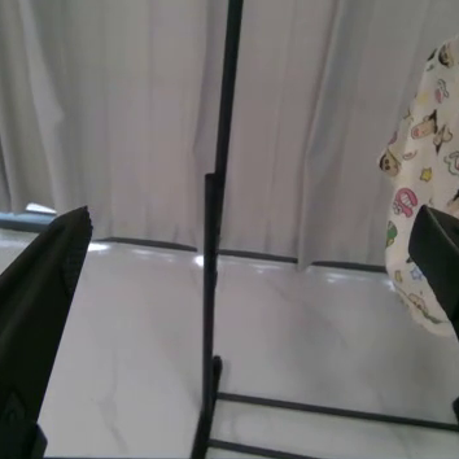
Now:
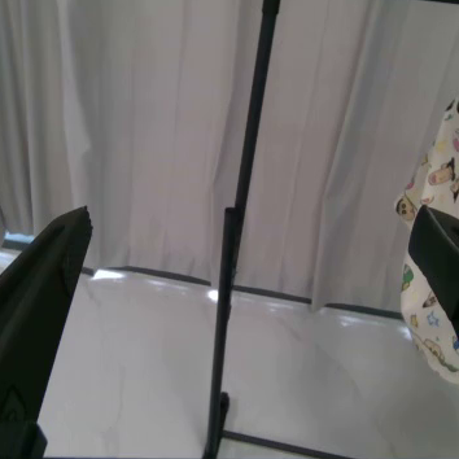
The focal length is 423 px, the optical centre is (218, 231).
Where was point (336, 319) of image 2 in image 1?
[323, 277]
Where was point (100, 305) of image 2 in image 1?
[87, 279]
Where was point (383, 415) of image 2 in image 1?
[371, 366]
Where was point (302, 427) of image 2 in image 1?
[294, 383]
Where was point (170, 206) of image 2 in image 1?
[150, 174]
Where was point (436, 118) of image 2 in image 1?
[417, 68]
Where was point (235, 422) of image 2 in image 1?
[229, 383]
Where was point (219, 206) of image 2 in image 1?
[200, 171]
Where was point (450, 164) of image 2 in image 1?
[432, 116]
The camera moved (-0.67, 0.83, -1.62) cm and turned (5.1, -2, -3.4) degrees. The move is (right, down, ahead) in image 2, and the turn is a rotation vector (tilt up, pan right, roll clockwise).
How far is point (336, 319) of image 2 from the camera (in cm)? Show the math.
Same point in image 1: (323, 277)
Lens distortion: small
With the camera's turn undone = (323, 277) rotated by (-5.1, 2, 3.4) degrees = (336, 323)
Parallax in y = 323 - 319 = 4 px, too small to triangulate
Depth ≈ 168.5 cm
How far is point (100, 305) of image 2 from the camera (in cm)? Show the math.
Same point in image 1: (87, 279)
Lens distortion: small
With the camera's turn undone = (87, 279) rotated by (-5.1, 2, 3.4) degrees = (98, 309)
Parallax in y = 309 - 305 = 4 px, too small to triangulate
Depth ≈ 160.9 cm
